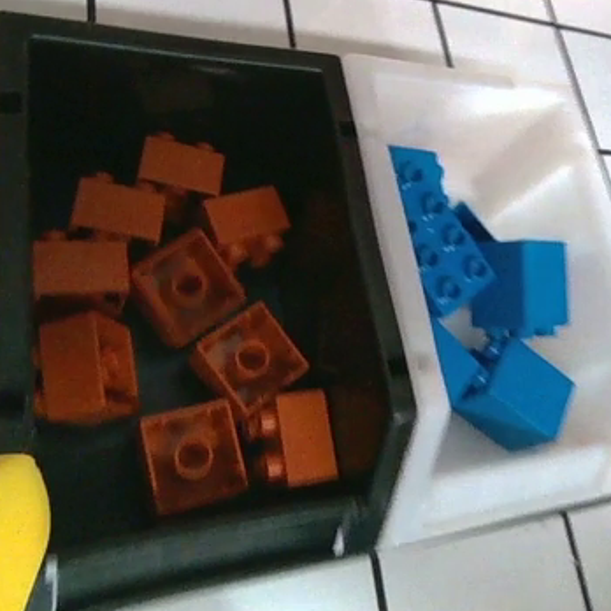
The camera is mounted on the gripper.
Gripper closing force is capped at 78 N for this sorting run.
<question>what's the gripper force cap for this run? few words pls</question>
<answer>78 N</answer>
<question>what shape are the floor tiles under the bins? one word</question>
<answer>Rectangular</answer>
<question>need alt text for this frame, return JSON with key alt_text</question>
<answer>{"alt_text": "Two bins side by side on a white tiled surface, one dark with orange toy bricks and one white with blue toy bricks"}</answer>
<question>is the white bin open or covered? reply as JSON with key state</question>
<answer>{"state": "open"}</answer>
<question>what's the forward distance to the black tray at x=6, y=199 from the fingertips along the tool axis
Give it in centimeters.</question>
<answer>About 10.7 cm, forward only.</answer>
<question>Is the black tray at x=6, y=199 leftward or rightward of the gripper?</question>
<answer>Left, as far as I can tell.</answer>
